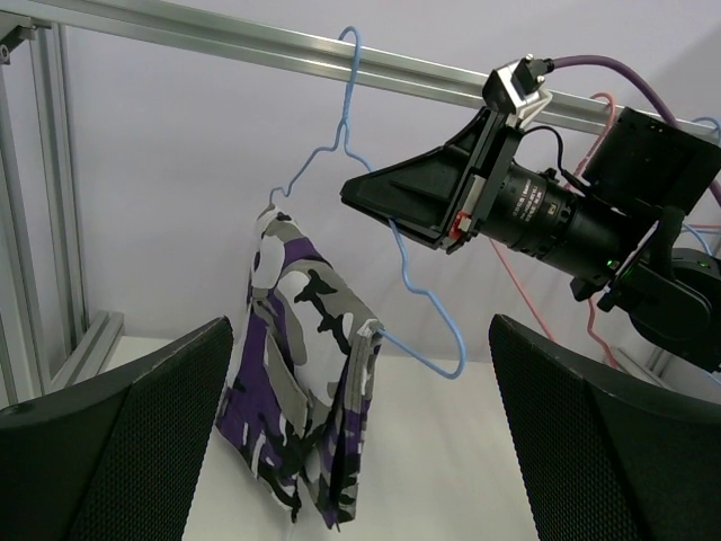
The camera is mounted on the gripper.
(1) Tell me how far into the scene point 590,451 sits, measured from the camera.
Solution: About 8.3 cm.
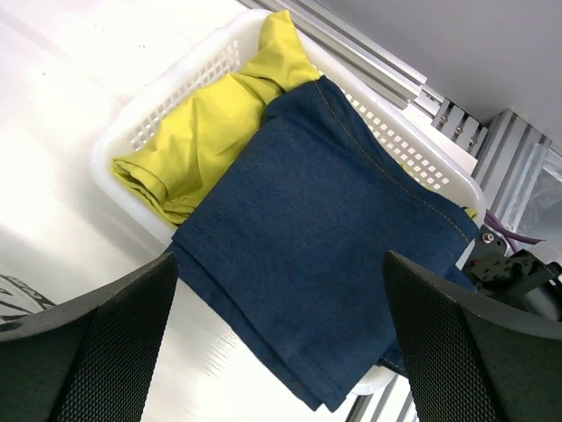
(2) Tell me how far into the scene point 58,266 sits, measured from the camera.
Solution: About 37.7 cm.
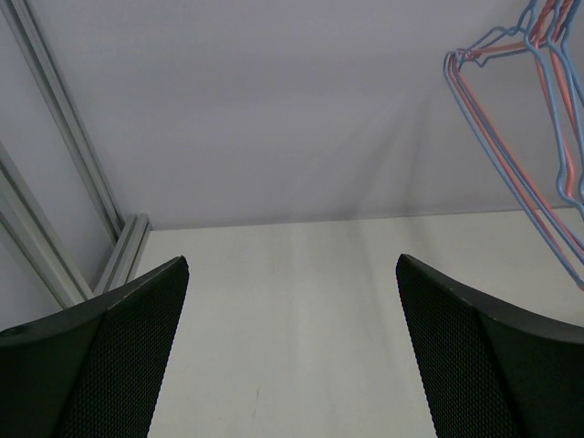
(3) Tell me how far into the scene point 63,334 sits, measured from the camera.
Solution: About 7.3 cm.
